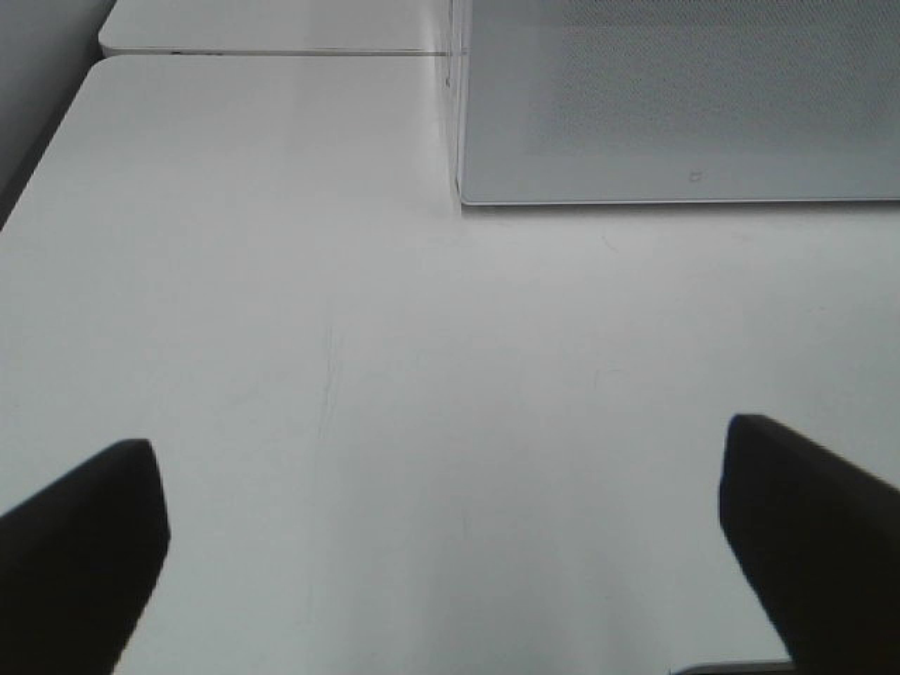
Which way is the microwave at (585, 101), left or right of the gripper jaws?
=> right
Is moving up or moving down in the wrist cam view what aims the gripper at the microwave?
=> up
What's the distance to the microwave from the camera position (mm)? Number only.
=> 472
